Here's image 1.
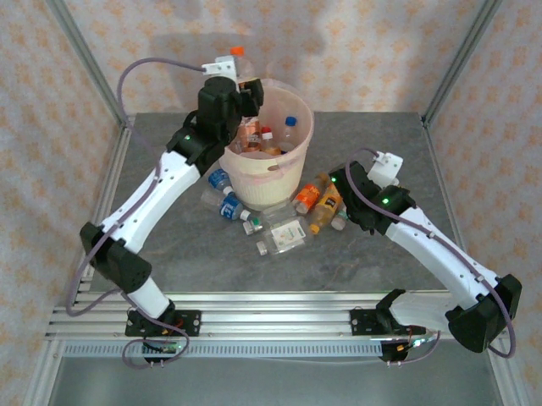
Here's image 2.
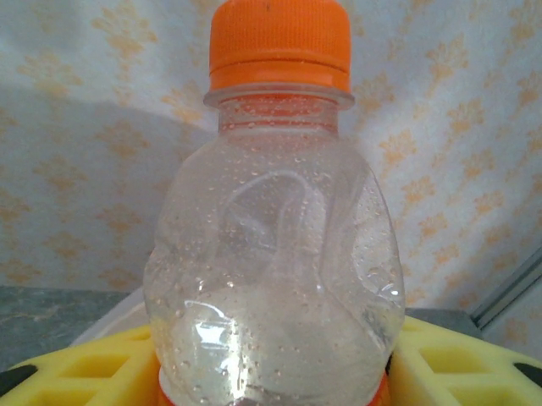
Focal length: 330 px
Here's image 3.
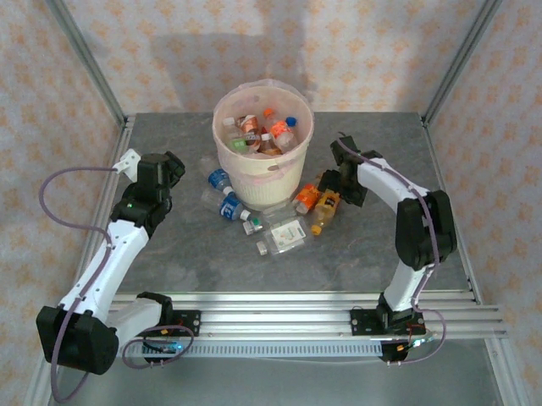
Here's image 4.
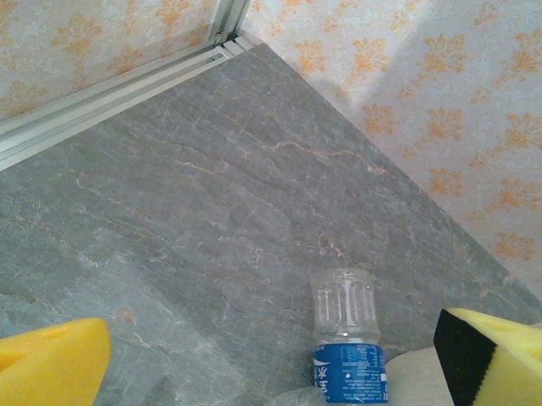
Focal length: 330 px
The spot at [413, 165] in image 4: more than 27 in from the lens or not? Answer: no
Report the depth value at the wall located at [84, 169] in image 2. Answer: approx. 16.3 in
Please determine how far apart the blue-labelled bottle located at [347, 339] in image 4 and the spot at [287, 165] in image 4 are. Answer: approx. 8.9 in
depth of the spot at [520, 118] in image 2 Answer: approx. 18.0 in
